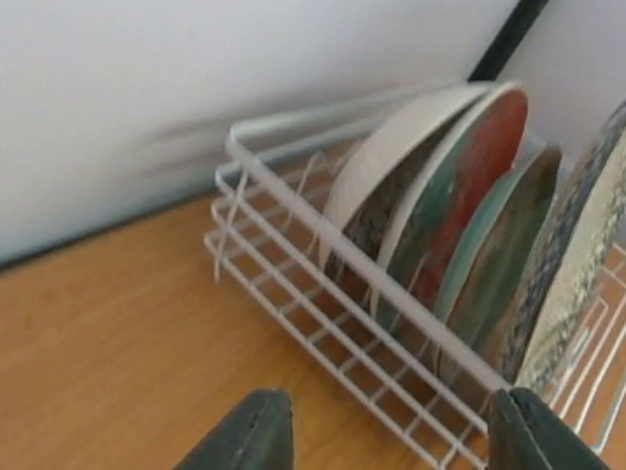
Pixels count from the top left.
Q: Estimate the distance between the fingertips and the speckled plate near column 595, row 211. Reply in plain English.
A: Straight-line range from the fingertips to the speckled plate near column 595, row 211: 34 centimeters.
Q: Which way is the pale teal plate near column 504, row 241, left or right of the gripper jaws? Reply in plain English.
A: To reach the pale teal plate near column 504, row 241, the hand has to go right.
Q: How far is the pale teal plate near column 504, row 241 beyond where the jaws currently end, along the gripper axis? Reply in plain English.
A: Projected onto the approach axis, the distance from the fingertips to the pale teal plate near column 504, row 241 comes to 37 centimeters.
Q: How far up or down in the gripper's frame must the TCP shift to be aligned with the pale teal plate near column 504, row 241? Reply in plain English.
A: The gripper's vertical error to the pale teal plate near column 504, row 241, expressed in its own frame, is 18 centimeters down.
